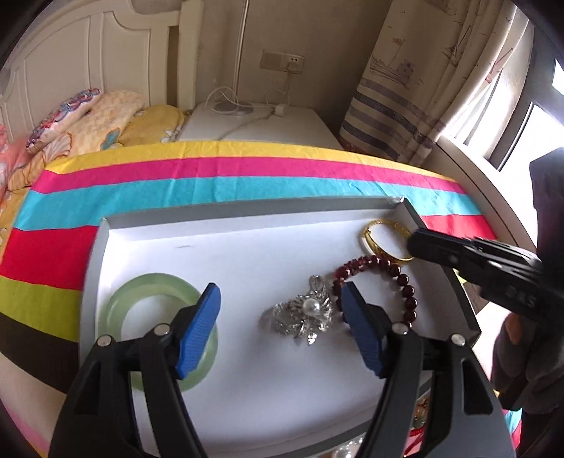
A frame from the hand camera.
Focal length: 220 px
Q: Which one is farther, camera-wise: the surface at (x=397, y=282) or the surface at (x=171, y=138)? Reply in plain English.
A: The farther one is the surface at (x=171, y=138).
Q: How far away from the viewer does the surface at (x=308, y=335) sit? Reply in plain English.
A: About 5.2 inches.
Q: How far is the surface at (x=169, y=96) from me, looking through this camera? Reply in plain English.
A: It's 27.0 inches away.
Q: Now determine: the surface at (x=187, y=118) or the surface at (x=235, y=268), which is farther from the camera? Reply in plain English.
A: The surface at (x=187, y=118) is further away.
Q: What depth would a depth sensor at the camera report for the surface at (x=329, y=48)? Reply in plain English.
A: Looks like 25.4 inches.
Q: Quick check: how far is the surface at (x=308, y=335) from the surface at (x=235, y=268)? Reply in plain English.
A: Approximately 2.8 inches.
